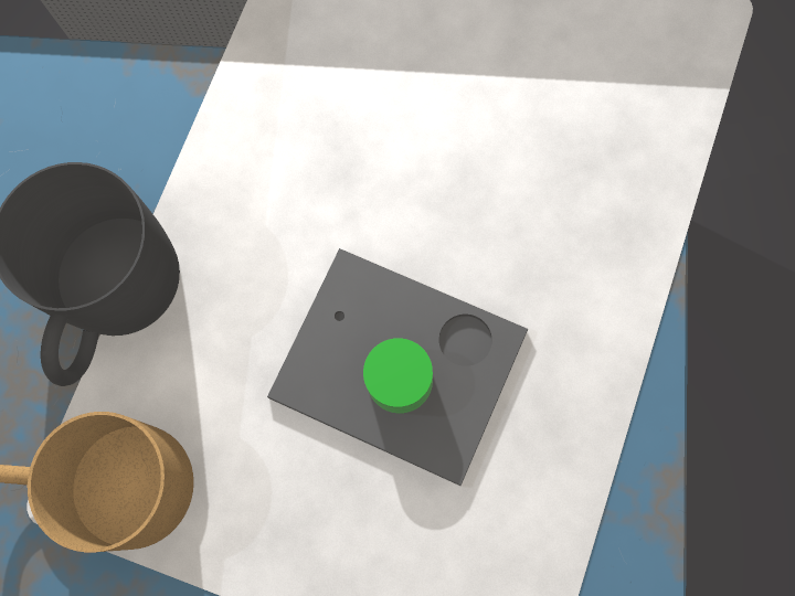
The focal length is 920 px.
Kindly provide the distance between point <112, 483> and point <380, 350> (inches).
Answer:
7.6 in
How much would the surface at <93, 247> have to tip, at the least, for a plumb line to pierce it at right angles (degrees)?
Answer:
0°
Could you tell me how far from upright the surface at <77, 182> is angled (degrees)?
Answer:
1°
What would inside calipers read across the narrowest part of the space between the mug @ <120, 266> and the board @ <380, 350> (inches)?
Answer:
3.4 in
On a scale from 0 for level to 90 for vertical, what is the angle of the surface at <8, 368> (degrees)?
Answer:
0°
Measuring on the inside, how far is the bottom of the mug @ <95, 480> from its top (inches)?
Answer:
2.5 in
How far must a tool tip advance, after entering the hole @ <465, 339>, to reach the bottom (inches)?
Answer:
0.2 in
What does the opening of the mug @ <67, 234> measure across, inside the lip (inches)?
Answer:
3.4 in
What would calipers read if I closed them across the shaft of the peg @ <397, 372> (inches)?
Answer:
1.6 in
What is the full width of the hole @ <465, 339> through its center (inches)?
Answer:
1.3 in
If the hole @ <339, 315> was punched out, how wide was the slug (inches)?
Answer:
0.3 in
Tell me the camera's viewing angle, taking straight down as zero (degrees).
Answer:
14°
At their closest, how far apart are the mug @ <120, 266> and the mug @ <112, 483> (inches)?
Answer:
1.0 in
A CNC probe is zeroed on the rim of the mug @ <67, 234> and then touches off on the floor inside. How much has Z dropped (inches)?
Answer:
3.4 in
